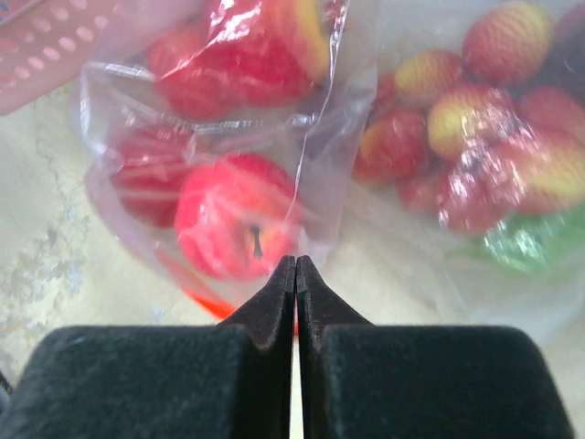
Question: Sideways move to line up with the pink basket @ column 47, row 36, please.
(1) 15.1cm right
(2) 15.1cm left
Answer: 2

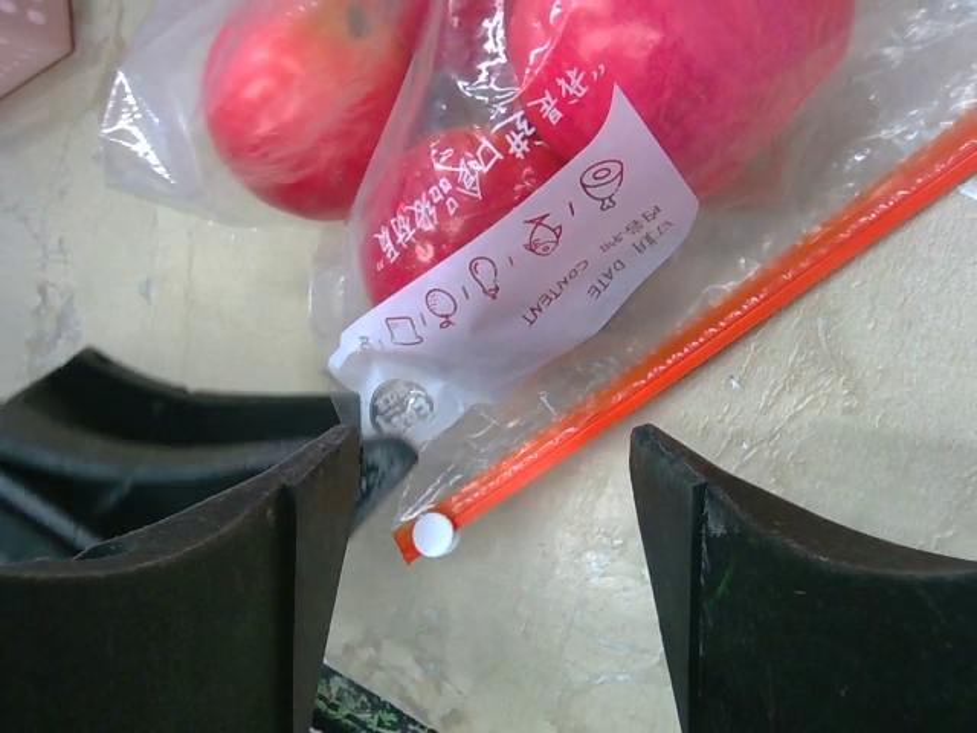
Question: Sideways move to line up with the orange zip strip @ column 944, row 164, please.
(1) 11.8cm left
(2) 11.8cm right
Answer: 2

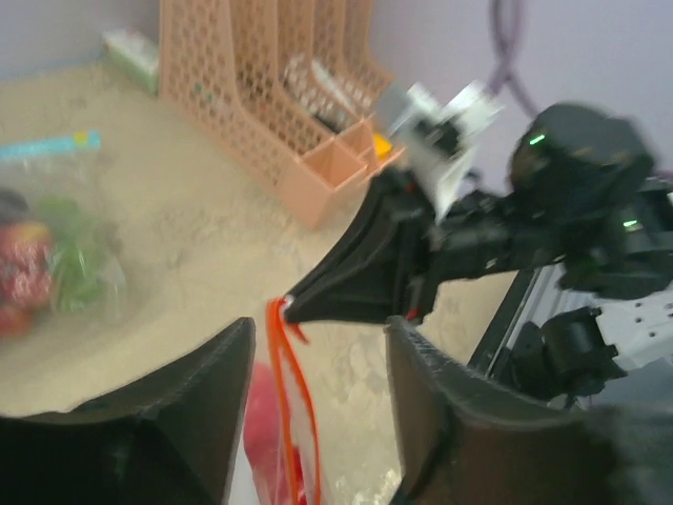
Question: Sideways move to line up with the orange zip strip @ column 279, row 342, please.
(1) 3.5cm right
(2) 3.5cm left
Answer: 2

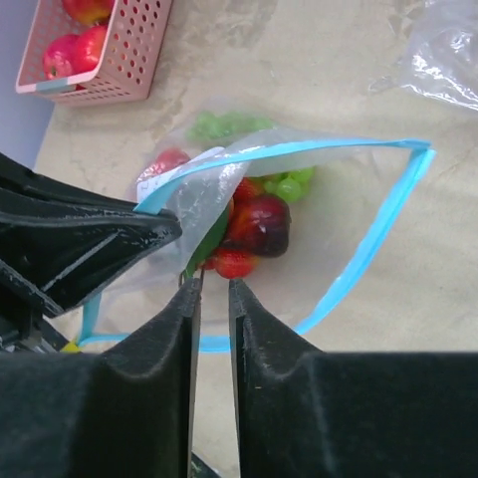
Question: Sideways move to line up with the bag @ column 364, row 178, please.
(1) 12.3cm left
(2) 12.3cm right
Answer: 2

